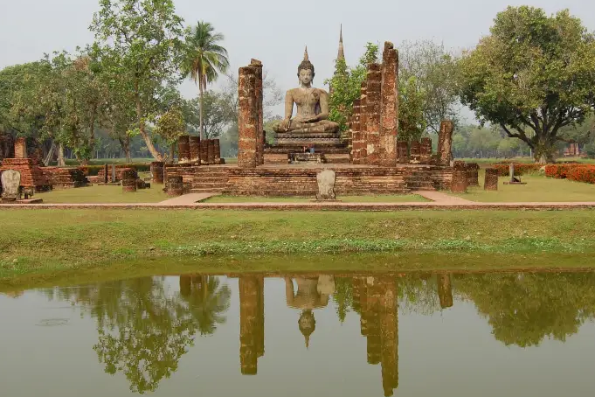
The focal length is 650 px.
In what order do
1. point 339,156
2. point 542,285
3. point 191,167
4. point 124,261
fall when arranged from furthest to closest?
point 339,156 > point 191,167 > point 124,261 > point 542,285

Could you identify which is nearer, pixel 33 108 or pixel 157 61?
pixel 157 61

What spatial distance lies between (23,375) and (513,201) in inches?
564

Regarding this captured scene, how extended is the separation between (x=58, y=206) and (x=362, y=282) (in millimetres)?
9600

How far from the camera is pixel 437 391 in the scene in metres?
5.89

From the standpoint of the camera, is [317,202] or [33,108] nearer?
[317,202]

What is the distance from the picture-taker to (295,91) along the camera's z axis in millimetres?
30075

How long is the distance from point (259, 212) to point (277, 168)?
5.26 m

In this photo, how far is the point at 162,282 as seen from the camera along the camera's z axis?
10383mm

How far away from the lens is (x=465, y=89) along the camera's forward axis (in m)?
45.2

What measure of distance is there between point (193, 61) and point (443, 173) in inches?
1216

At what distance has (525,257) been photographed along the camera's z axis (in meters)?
11.8

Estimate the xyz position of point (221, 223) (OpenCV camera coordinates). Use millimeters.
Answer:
(-1610, 527, 13811)

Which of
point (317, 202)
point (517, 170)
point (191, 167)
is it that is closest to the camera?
point (317, 202)

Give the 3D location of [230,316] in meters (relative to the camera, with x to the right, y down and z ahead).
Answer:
(-0.88, 1.54, 8.56)

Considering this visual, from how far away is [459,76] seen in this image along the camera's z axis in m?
45.4

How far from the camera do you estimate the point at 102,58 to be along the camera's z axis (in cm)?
3808

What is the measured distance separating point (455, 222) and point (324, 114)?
54.6 ft

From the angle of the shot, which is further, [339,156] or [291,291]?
[339,156]

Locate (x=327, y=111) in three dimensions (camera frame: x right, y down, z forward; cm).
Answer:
(138, -402, 2991)

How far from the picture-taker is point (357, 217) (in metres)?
14.3

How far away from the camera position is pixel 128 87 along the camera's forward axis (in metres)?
39.5

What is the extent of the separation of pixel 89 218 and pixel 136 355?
309 inches
